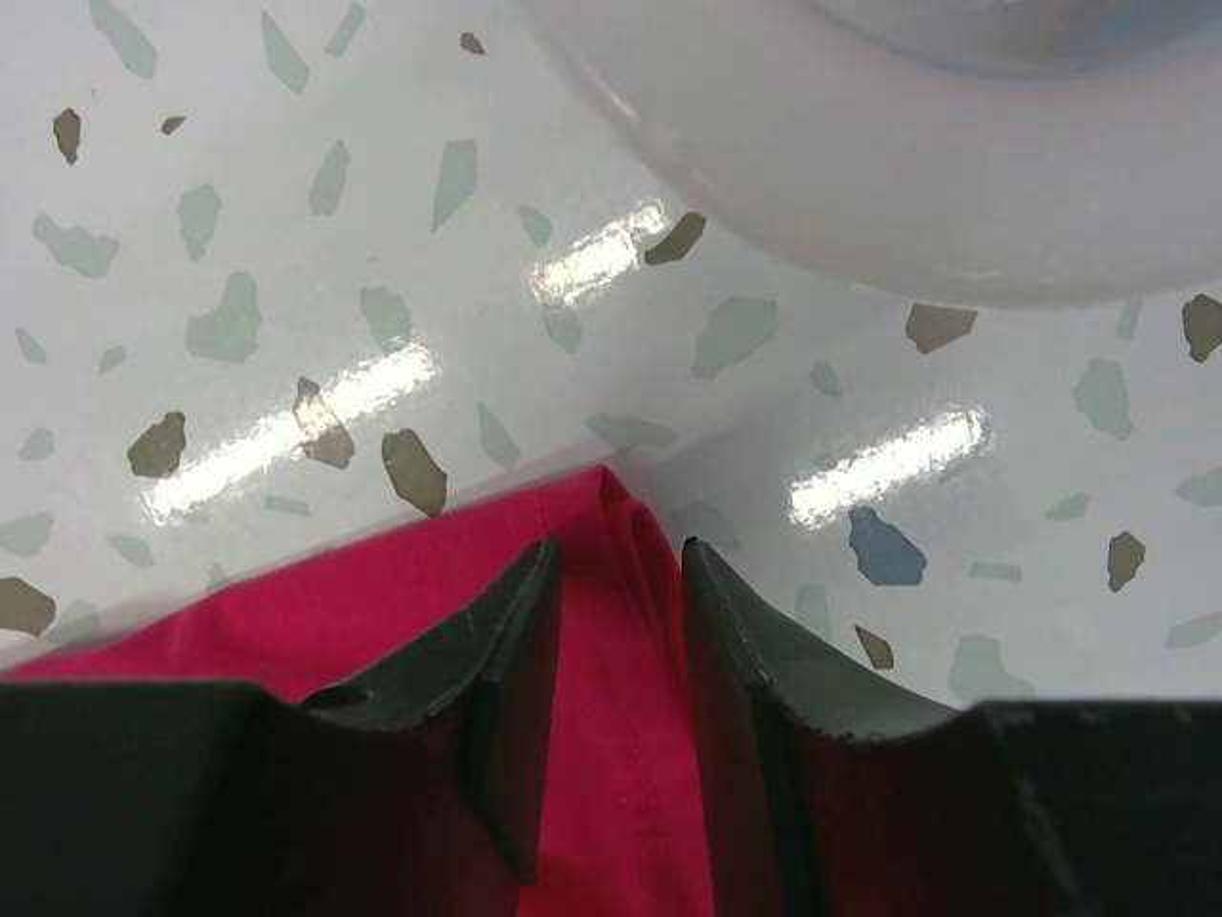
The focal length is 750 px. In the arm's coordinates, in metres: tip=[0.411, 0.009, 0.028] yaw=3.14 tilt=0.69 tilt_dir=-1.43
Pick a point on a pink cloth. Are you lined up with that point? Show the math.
Pink cloth: pixel (621, 851)
Spot straight below the gripper: (625, 545)
Gap right in the picture ≈ -0.001 m
Gap up in the picture ≈ -0.075 m
Picture right, in the arm's axes = (cos(yaw), sin(yaw)) = (cos(3.14), sin(3.14)) = (-1.000, 0.002)
Picture up, in the arm's axes = (-sin(yaw), cos(yaw)) = (-0.002, -1.000)
Move = gap right * picture right + gap up * picture up = -0.001 * (-1.000, 0.002) + (-0.075) * (-0.002, -1.000) = (0.001, 0.075) m
New position = tip + move = (0.411, 0.009) + (0.001, 0.075) = (0.412, 0.084) m
Length of the move = sqrt(0.001^2 + 0.075^2) = 0.075 m
Lined up (within 0.02 m)? 0.075 >= 0.02, so no
